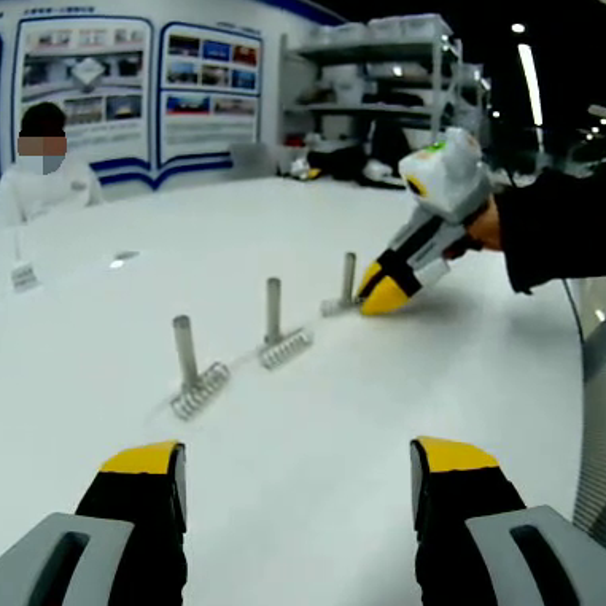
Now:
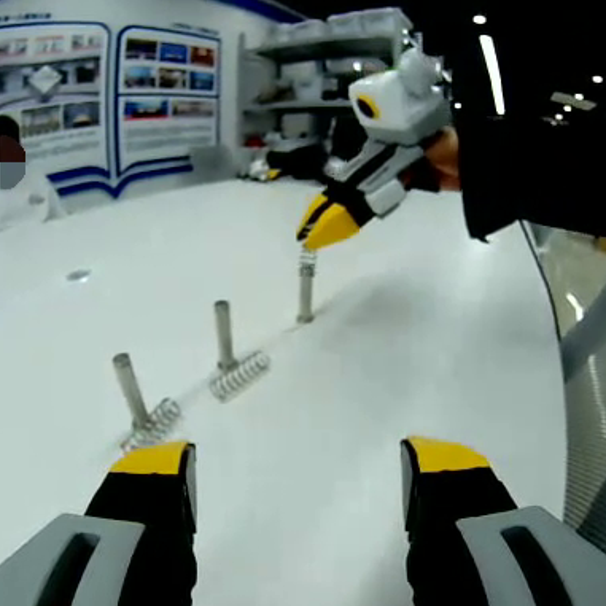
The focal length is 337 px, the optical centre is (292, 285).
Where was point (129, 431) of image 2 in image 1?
[178, 391]
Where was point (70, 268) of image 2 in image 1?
[117, 249]
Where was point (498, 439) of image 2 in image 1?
[521, 422]
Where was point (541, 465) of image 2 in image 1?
[559, 449]
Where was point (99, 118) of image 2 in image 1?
[141, 111]
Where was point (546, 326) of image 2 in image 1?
[569, 330]
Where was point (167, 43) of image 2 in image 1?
[210, 41]
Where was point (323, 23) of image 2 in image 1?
[364, 26]
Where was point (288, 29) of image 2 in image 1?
[330, 31]
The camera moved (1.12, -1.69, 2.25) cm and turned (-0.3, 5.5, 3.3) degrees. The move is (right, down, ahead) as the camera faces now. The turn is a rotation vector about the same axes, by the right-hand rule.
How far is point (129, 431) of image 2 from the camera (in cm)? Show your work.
Same point in image 1: (178, 391)
Lens distortion: too large to triangulate
Depth ≈ 19.5 cm
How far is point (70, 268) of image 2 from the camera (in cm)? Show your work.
Same point in image 1: (117, 249)
Lens distortion: too large to triangulate
Depth ≈ 46.3 cm
